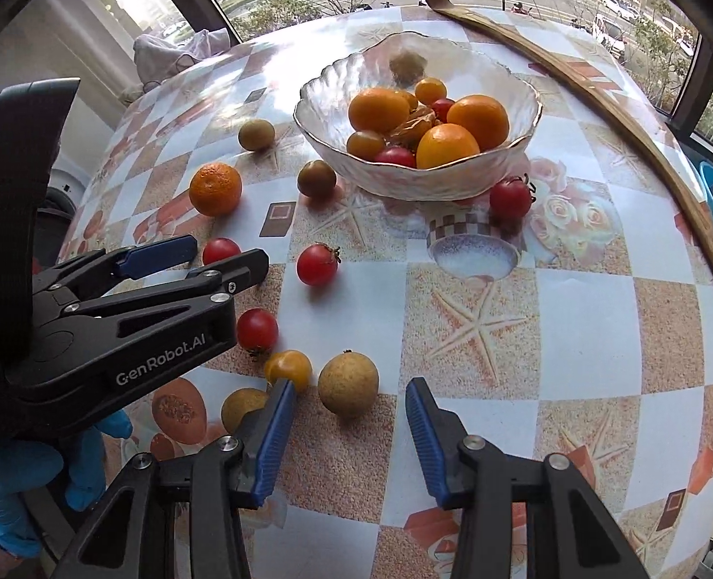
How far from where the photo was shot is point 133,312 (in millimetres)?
79

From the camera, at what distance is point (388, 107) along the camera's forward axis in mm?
147

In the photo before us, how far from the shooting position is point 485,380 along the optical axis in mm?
118

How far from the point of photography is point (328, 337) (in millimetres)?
142

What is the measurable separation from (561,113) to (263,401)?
0.270m

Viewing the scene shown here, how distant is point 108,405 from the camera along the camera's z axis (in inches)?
2.31

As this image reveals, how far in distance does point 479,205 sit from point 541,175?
1.96 inches

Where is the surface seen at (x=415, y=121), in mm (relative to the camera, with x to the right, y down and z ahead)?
(32, -92, 142)

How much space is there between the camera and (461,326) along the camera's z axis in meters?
0.129

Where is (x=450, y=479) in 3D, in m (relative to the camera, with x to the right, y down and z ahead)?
(0.024, 0.046, 0.060)

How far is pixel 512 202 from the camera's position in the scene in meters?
0.127

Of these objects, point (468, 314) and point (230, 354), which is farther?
point (230, 354)

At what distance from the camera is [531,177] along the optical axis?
0.475ft

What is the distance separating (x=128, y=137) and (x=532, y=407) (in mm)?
580

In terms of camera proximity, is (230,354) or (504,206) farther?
(230,354)

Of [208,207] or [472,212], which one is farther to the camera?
[208,207]

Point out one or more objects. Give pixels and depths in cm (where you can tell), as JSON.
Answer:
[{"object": "clear scalloped glass bowl", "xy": [522, 140]}, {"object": "tan round longan-like fruit", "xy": [348, 383], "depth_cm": 11.1}, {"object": "red cherry tomato", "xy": [256, 330], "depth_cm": 13.3}, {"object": "small yellow tomato", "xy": [288, 369], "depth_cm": 12.5}]

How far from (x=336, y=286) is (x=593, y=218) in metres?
0.153
